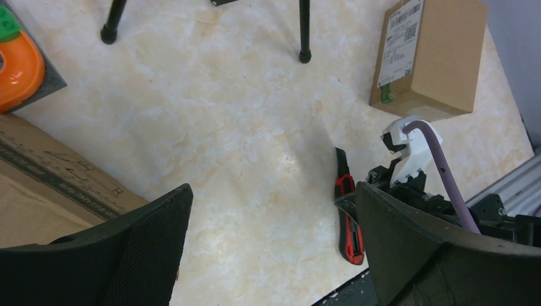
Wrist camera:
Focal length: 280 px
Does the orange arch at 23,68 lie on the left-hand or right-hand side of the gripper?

left

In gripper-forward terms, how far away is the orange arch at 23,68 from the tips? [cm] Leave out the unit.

19.0

